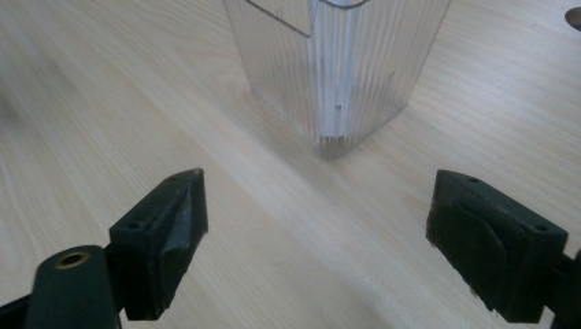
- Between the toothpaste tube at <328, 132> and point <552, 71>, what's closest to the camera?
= Toothpaste tube not visible.
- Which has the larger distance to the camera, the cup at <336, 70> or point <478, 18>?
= point <478, 18>
